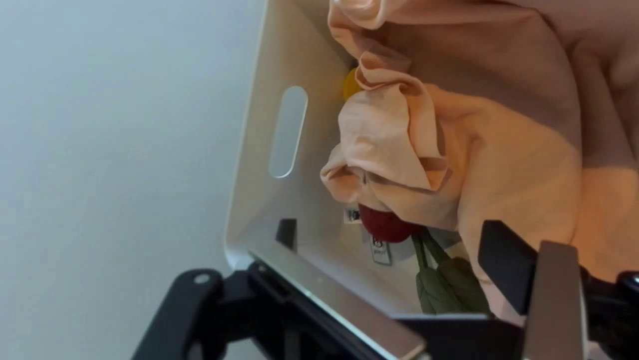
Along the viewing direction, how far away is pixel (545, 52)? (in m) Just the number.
0.208
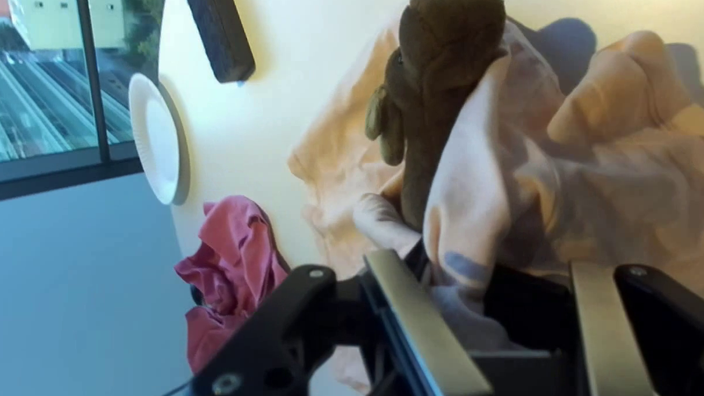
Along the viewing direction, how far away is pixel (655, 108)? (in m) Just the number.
0.174
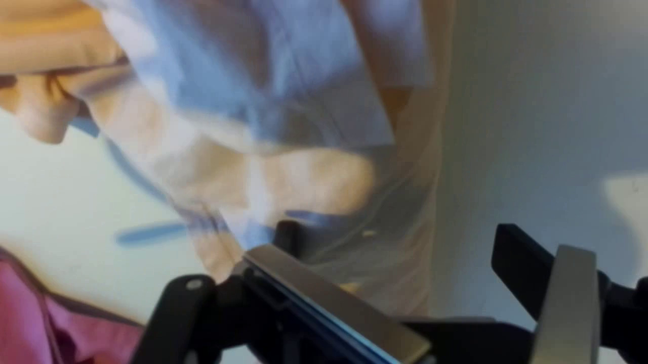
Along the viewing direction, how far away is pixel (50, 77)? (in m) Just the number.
0.149
